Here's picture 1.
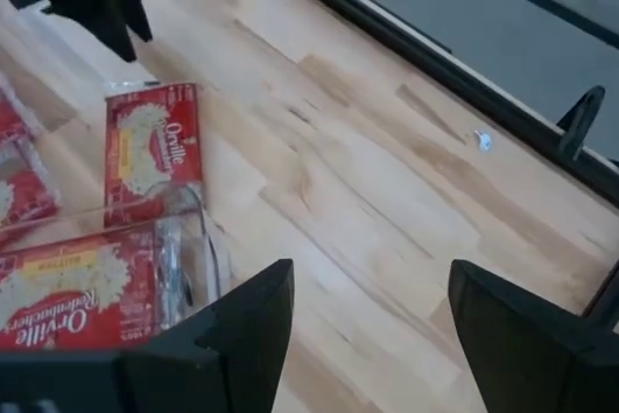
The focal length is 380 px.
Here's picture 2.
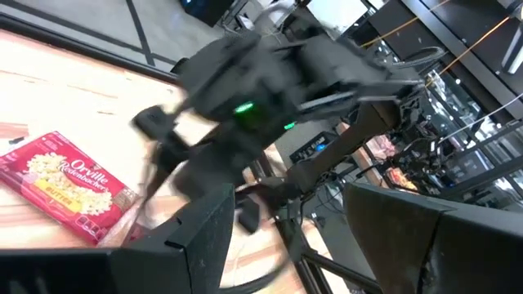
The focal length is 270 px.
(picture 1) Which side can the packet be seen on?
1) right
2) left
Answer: 2
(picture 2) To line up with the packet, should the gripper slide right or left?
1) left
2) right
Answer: 1
